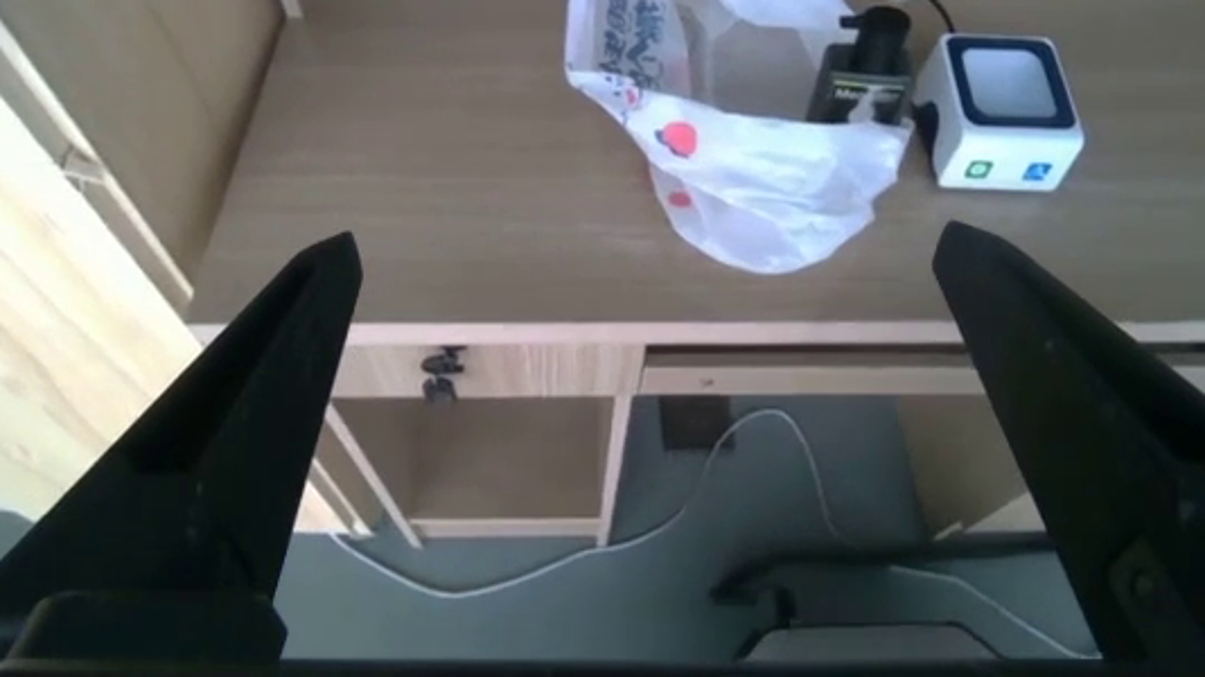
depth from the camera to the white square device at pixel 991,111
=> Its depth is about 56.6 centimeters.
